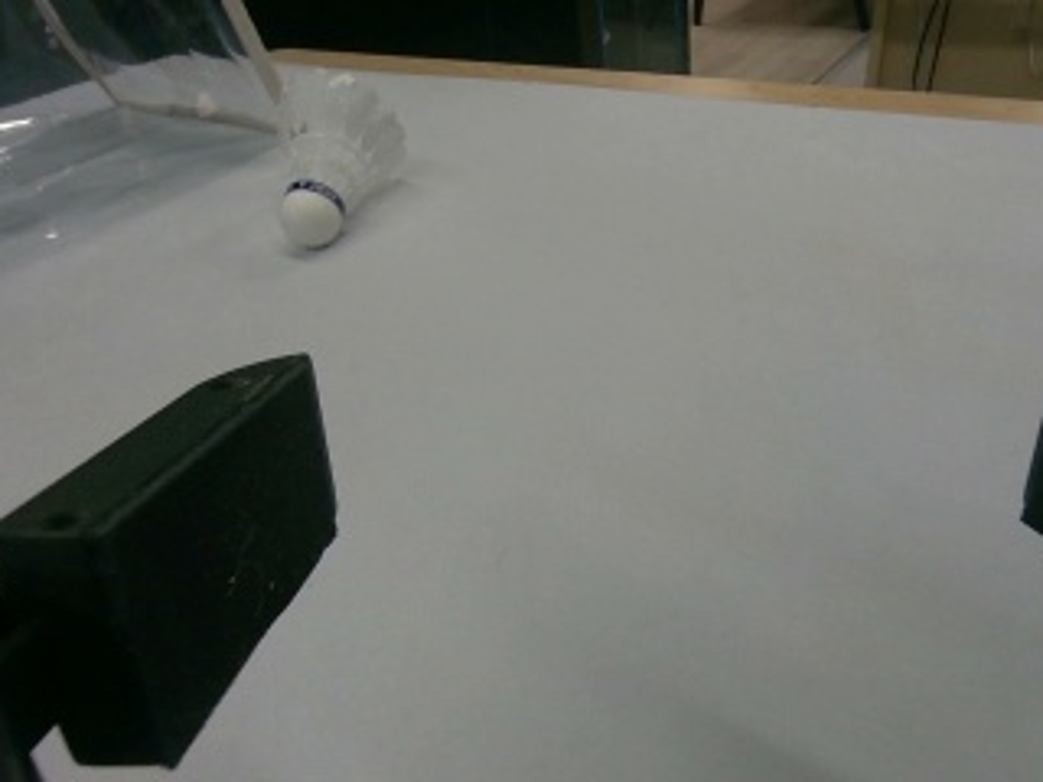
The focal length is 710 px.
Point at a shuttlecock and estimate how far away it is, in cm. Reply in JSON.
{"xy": [343, 135], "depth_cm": 33.7}
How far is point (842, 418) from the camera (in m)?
0.208
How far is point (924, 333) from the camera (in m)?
0.234
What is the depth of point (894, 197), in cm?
31.2
